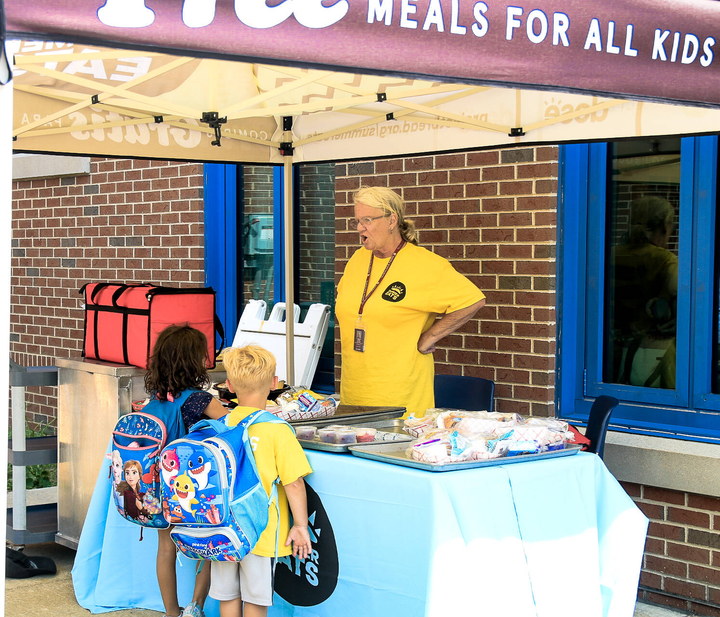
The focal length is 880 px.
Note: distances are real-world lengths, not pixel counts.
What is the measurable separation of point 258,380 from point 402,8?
65.4 inches

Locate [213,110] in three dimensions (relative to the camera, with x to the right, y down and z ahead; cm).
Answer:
(-63, -85, 380)

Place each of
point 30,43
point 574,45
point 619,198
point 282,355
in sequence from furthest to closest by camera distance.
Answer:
point 282,355, point 619,198, point 30,43, point 574,45

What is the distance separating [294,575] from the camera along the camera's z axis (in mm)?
3418

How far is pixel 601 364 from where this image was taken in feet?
16.0

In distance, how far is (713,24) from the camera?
2.36m

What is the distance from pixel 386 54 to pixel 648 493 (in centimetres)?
319

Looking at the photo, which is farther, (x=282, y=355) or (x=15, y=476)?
(x=282, y=355)

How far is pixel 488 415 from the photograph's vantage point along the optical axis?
11.6 ft

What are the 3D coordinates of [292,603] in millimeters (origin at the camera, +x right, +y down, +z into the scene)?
(-262, 1144, 3424)

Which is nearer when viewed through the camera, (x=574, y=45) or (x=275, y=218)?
(x=574, y=45)

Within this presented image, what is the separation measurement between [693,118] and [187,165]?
454cm

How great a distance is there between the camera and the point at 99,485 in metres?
4.16

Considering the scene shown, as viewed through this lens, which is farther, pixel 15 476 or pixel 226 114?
pixel 15 476

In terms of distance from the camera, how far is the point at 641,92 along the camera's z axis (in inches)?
90.7

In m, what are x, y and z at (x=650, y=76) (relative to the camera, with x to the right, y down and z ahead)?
(0.76, -0.60, 2.31)

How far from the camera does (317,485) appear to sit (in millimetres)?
3266

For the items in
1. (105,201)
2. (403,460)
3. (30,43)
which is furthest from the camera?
(105,201)

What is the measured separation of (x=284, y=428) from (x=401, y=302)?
119cm

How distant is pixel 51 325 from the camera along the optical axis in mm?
8594

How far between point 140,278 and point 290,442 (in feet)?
15.7

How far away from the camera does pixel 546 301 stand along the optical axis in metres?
4.82

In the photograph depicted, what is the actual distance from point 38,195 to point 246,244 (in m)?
2.97
